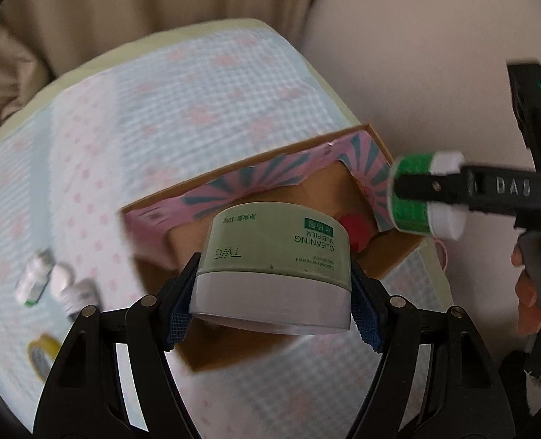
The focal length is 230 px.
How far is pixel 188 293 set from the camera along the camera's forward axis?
0.282ft

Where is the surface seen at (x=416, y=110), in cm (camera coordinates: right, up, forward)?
(33.5, 24.3, 38.9)

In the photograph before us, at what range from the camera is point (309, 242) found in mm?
83

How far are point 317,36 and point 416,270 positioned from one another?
69.7 centimetres

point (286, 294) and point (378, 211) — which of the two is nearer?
point (286, 294)

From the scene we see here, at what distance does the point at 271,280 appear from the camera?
7.3 centimetres

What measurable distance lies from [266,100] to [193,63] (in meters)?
0.200

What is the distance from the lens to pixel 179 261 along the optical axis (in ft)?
0.905

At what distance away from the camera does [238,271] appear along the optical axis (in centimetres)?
7.6

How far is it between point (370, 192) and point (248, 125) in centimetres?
22.6

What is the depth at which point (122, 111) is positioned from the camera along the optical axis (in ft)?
1.086

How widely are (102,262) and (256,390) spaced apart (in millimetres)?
290

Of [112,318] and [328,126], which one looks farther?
[328,126]

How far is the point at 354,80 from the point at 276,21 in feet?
0.978

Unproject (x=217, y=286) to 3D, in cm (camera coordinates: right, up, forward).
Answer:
(-1.9, -2.4, 7.7)

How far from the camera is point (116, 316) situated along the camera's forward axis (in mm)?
68

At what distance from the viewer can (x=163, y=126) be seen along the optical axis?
336 mm

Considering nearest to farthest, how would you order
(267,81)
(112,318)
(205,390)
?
(112,318) < (205,390) < (267,81)

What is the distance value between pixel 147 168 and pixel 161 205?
14.3cm

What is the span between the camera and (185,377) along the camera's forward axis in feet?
0.794

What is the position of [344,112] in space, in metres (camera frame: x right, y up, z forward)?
(0.147, 0.211, 0.392)

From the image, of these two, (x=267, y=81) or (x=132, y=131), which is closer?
(x=132, y=131)

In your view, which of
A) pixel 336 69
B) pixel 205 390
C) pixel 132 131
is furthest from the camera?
pixel 336 69
